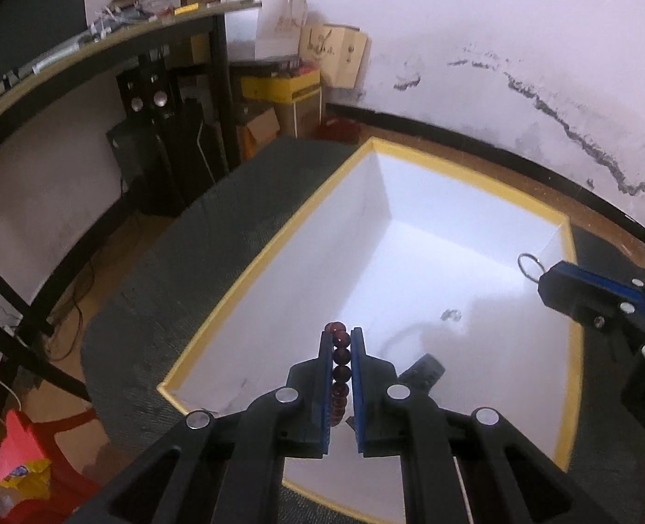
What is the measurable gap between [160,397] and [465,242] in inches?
15.15

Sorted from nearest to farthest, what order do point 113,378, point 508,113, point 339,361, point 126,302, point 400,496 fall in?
1. point 339,361
2. point 400,496
3. point 113,378
4. point 126,302
5. point 508,113

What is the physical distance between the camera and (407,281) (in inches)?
11.82

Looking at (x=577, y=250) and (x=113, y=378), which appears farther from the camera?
(x=577, y=250)

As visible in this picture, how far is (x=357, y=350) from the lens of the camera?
0.333ft

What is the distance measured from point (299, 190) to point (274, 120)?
0.83m

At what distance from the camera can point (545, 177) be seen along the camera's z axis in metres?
1.21

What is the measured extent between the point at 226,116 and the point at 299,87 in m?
0.44

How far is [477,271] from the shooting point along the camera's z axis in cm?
30.8

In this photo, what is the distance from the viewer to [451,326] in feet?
0.87

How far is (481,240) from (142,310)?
0.41 m

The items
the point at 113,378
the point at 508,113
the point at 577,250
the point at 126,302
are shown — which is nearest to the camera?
the point at 113,378

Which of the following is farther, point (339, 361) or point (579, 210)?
point (579, 210)

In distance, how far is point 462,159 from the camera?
1.33 metres

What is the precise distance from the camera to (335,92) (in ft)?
4.79

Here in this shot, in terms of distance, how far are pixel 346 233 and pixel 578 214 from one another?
5.291 feet

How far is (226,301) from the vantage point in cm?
16.7

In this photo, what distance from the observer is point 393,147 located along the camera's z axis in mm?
286

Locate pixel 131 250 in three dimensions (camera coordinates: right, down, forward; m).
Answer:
(-0.758, -0.049, 0.937)

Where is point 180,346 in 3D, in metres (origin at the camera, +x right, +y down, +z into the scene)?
(-0.145, 0.084, 0.254)

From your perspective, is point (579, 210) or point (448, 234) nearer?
point (448, 234)

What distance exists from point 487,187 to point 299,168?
0.29 metres

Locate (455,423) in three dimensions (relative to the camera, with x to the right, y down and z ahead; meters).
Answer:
(0.037, 0.046, 0.064)
